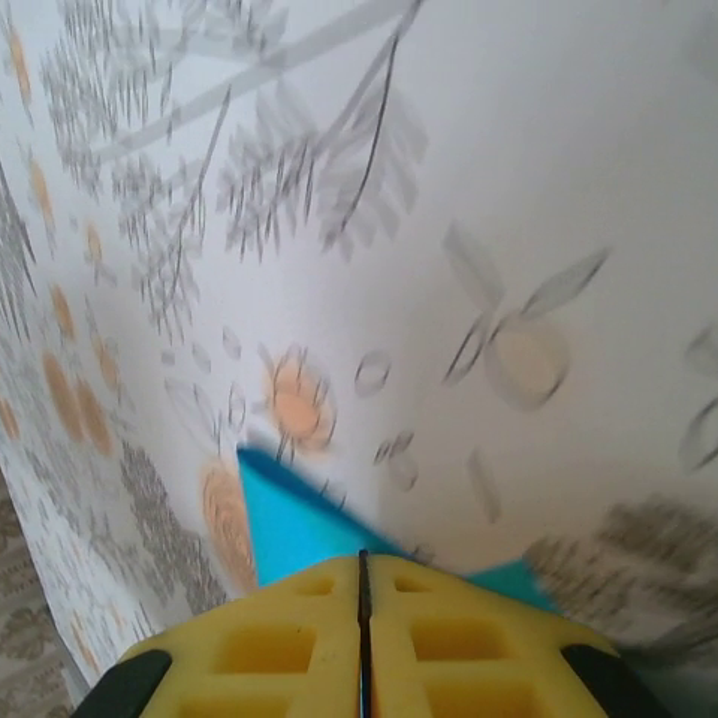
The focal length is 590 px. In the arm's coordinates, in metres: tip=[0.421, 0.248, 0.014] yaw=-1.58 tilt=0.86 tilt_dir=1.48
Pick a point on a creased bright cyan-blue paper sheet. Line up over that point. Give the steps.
Creased bright cyan-blue paper sheet: at (299, 530)
Where the gripper would land: (381, 570)
Offset right in the picture ≈ -0.021 m
Offset up in the picture ≈ -0.004 m
Picture right, in the arm's axes = (cos(yaw), sin(yaw)) = (cos(-1.58), sin(-1.58)) = (-0.009, -1.000)
Picture up, in the arm's axes = (-sin(yaw), cos(yaw)) = (1.000, -0.009)
Move = offset right × picture right + offset up × picture up = -0.021 × (-0.009, -1.000) + (-0.004) × (1.000, -0.009) = (-0.004, 0.021) m
Target = tip + move = (0.421, 0.248) + (-0.004, 0.021) = (0.417, 0.269) m
Length of the move = √((-0.004)² + 0.021²) = 0.021 m
Lined up before moving (within 0.02 m)? 0.021 ≥ 0.02, so no
